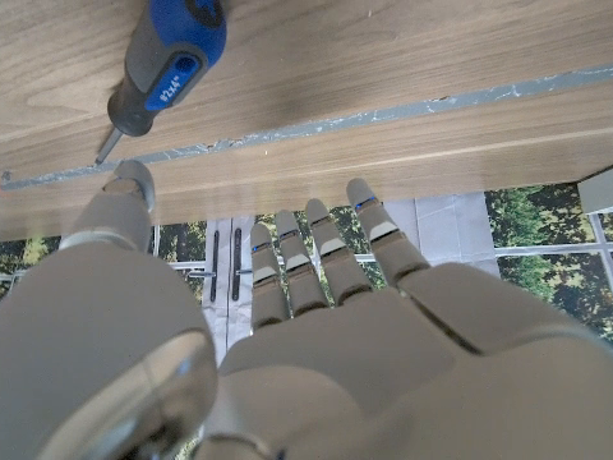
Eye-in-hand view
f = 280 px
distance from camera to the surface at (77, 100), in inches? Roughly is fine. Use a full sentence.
Looking through the camera, the surface at (77, 100) is about 7 in away.

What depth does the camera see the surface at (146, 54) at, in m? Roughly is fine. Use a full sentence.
The surface at (146, 54) sits 0.12 m from the camera.

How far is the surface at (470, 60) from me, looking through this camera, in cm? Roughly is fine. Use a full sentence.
The surface at (470, 60) has a depth from the camera of 20 cm.

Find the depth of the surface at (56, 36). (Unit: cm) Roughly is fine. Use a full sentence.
The range from the camera to the surface at (56, 36) is 14 cm.

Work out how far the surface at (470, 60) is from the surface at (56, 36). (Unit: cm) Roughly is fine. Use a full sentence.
Taking depth into account, the surface at (470, 60) and the surface at (56, 36) are 24 cm apart.

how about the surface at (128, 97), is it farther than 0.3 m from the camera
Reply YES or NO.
NO

